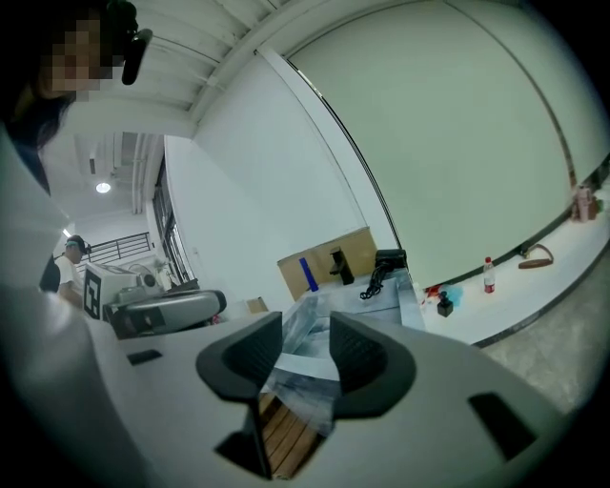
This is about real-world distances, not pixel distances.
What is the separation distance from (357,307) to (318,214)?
0.477 metres

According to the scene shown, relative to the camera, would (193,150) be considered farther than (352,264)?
Yes

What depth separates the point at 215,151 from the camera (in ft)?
3.351

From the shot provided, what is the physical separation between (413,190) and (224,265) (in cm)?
158.1

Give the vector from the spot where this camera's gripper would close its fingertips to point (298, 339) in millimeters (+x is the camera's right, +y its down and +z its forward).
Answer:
(-21, 361, 435)

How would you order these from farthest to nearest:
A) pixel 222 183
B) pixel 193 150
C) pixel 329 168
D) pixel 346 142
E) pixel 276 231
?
pixel 193 150 → pixel 222 183 → pixel 276 231 → pixel 329 168 → pixel 346 142

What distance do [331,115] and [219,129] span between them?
103.5 cm

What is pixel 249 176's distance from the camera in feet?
2.947

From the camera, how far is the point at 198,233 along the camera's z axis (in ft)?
4.698

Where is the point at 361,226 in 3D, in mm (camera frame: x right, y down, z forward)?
(263, -74, 644)

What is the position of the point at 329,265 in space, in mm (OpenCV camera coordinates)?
(125, 122, 740)

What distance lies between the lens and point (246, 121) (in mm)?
813

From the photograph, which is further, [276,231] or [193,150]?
[193,150]

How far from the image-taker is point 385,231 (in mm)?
578

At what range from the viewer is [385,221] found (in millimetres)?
569

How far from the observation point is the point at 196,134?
1142mm

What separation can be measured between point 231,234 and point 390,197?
117.2 cm

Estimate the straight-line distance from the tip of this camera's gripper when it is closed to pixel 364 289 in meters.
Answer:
0.509

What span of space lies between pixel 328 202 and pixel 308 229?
0.595 ft

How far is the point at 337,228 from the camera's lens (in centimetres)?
70.4

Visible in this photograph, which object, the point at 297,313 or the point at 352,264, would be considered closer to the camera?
the point at 297,313

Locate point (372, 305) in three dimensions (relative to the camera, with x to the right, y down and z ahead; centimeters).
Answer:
(26.9, 25.5, 52.1)

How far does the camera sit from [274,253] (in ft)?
3.058

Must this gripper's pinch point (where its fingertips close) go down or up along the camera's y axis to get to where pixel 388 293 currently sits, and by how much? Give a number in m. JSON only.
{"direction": "down", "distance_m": 0.139}

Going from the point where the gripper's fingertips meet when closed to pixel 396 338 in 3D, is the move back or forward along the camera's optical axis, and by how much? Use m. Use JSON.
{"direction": "back", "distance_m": 0.049}

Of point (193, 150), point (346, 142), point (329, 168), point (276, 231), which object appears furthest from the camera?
point (193, 150)

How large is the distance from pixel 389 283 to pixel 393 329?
49.7 cm
